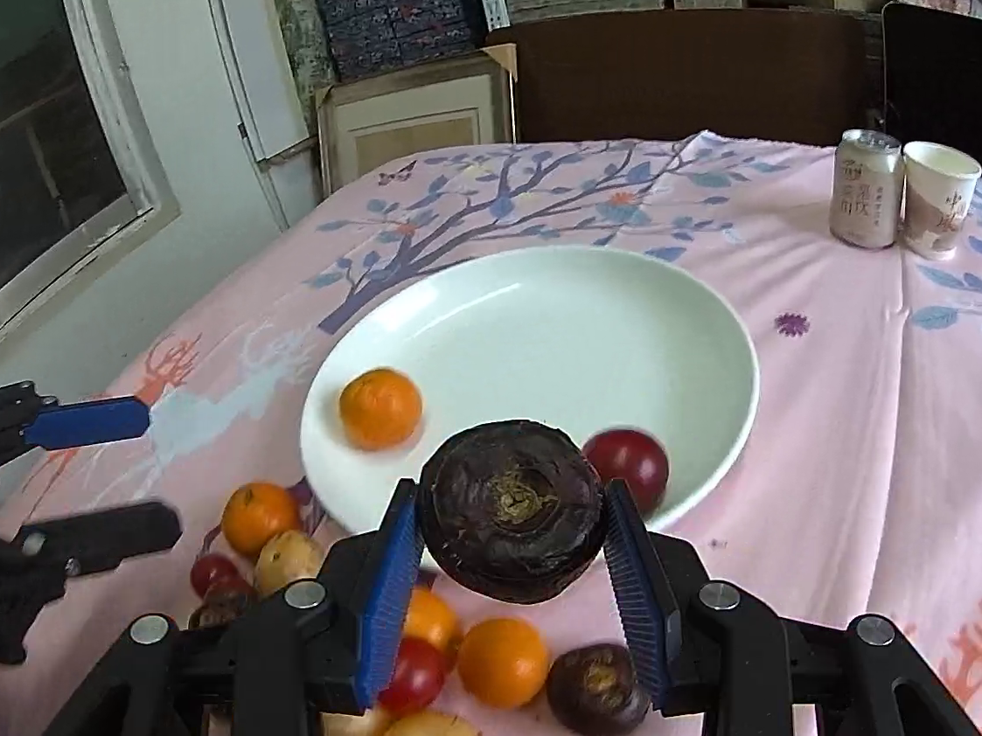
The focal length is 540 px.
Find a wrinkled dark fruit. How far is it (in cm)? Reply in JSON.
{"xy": [509, 494], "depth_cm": 11.0}
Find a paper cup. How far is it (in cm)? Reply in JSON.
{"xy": [941, 178], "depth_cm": 30.4}
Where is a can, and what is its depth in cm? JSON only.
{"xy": [868, 174], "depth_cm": 34.6}
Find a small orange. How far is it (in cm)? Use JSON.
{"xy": [504, 659], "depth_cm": 17.6}
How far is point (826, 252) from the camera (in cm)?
38.9
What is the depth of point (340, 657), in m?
0.068
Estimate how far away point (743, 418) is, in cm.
23.6
